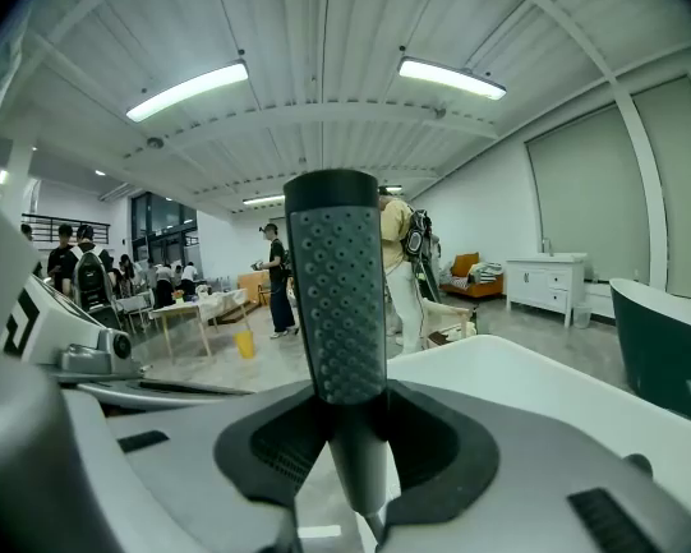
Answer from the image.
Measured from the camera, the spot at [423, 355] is 71.0 centimeters away.
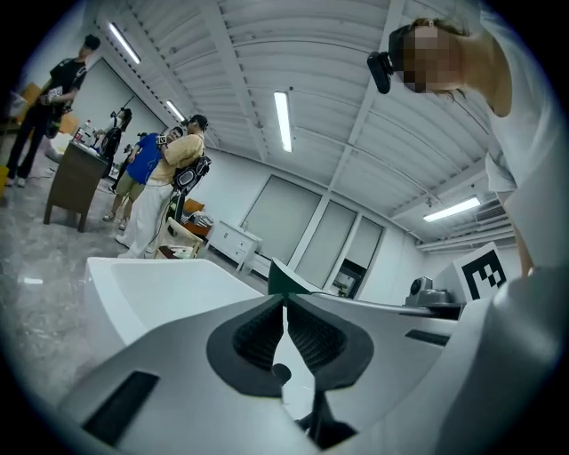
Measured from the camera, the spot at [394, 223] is 290.1 centimeters away.
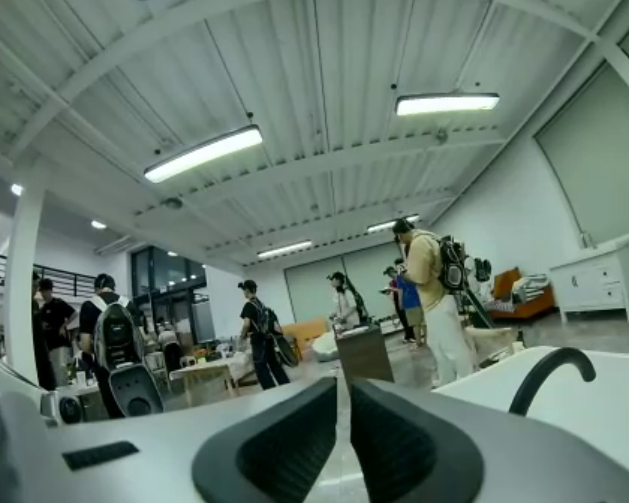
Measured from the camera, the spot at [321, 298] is 478.3 centimeters away.
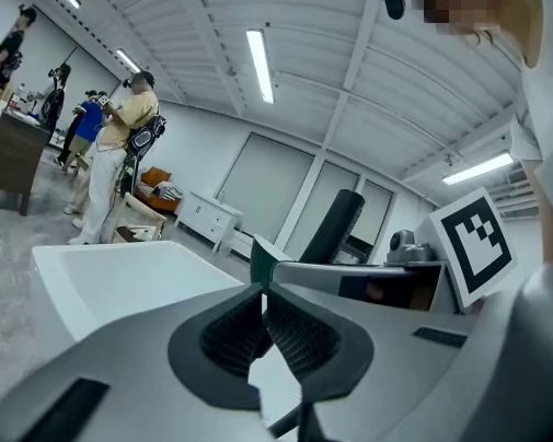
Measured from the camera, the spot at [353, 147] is 293.0 centimeters away.
